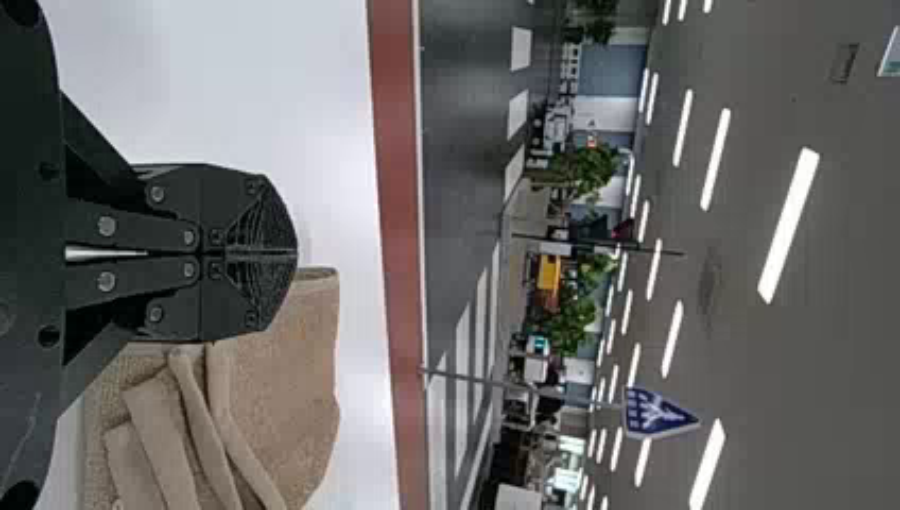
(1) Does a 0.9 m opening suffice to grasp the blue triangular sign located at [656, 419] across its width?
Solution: Yes.
